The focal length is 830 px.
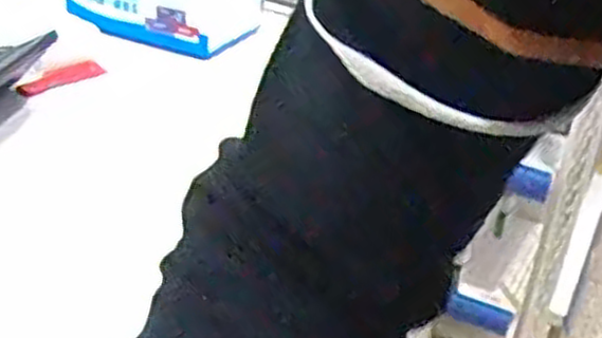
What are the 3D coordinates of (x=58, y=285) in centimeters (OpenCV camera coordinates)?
(-16.9, 8.2, 59.0)

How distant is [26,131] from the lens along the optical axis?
53.0 cm

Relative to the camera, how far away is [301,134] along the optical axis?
0.937 ft

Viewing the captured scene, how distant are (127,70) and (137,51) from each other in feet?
0.089

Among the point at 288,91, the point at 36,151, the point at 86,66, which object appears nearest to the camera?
the point at 288,91

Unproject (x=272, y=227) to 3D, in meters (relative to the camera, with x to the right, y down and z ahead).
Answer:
(-0.010, 0.021, 0.292)

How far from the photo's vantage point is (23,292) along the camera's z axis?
0.576 metres

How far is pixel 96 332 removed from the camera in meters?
0.626

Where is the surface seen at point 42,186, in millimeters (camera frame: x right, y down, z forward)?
(-170, 11, 556)

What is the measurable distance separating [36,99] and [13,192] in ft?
0.208

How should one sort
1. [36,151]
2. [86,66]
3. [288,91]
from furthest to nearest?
[86,66] > [36,151] > [288,91]

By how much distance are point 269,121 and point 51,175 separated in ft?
1.024

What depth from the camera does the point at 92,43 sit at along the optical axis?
0.612 m

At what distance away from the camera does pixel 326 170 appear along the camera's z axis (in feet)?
0.942

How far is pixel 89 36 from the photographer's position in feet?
2.012

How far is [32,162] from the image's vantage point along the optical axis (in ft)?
1.771

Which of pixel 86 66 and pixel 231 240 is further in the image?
pixel 86 66

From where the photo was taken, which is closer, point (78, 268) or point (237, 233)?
point (237, 233)

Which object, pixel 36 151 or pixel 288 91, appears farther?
pixel 36 151

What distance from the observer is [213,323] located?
297mm

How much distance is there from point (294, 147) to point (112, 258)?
37.3 cm

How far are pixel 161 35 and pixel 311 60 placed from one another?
38.2 centimetres

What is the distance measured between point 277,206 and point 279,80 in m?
0.044
